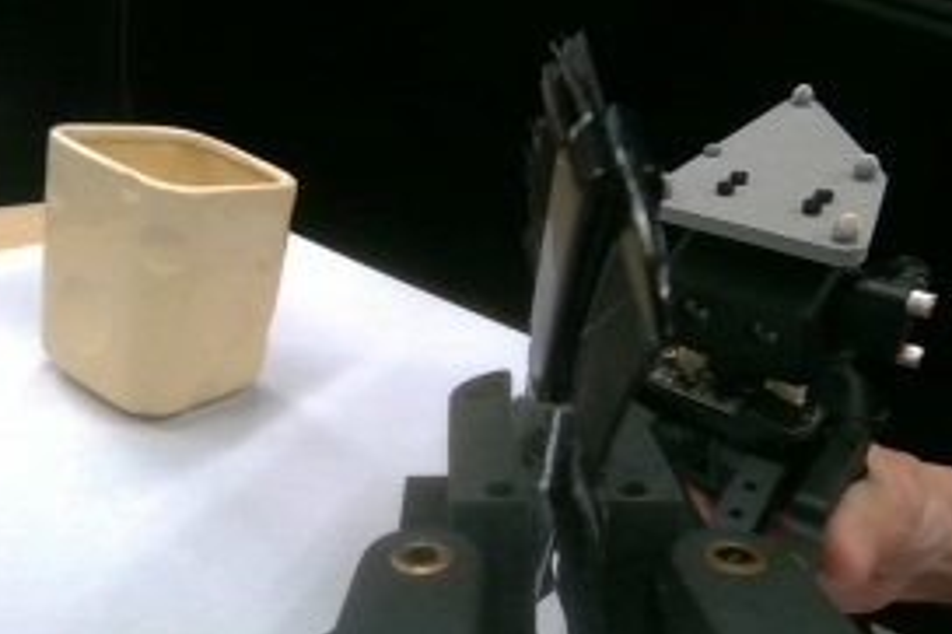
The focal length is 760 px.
Prompt: How wide is the cream square cup at x=166, y=204 where the fingers would close on it, in meters? Just the number.
Response: 0.098

Prompt: How far away does the cream square cup at x=166, y=204 sit from the point where this was shot, in meters? Just the number.
Response: 0.286

